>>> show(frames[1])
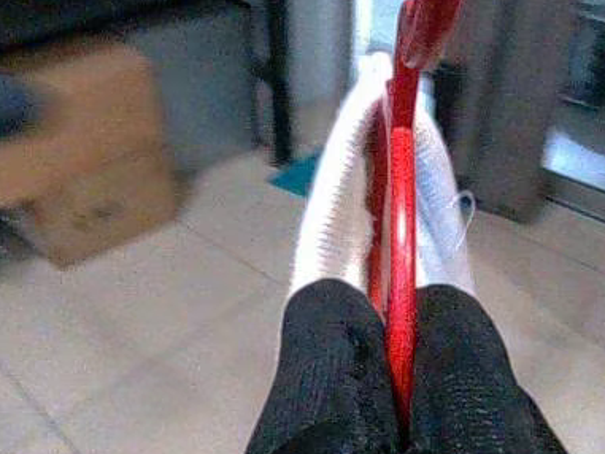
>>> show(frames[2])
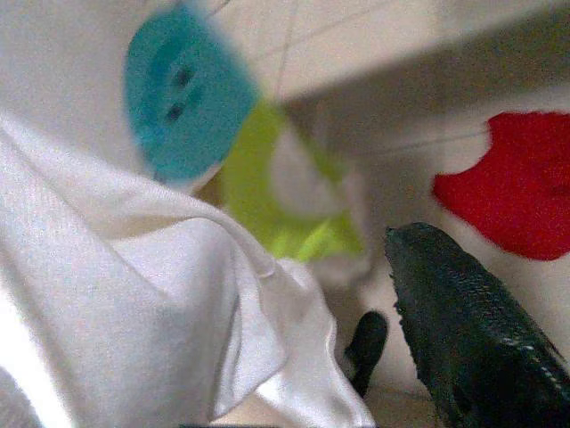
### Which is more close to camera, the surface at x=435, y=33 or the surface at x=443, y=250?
The surface at x=443, y=250 is closer.

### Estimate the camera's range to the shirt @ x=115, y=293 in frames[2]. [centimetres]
That's 8.2 centimetres.

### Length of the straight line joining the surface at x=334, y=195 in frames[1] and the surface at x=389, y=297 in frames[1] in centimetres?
Just about 6.6 centimetres.

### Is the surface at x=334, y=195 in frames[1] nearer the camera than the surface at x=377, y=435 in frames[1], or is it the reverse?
Pretty sure it's the surface at x=377, y=435 in frames[1].

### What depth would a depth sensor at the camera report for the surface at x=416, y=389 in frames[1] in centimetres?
That's 7.0 centimetres.

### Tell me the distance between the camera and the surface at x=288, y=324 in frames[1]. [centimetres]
8.2 centimetres, roughly.

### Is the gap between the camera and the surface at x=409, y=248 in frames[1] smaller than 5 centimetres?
No

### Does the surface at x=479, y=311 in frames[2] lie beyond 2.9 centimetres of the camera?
Yes

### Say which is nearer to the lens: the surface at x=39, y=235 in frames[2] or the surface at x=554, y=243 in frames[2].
Going with the surface at x=39, y=235 in frames[2].

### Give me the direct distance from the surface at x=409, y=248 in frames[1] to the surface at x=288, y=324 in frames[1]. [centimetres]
approx 2.0 centimetres

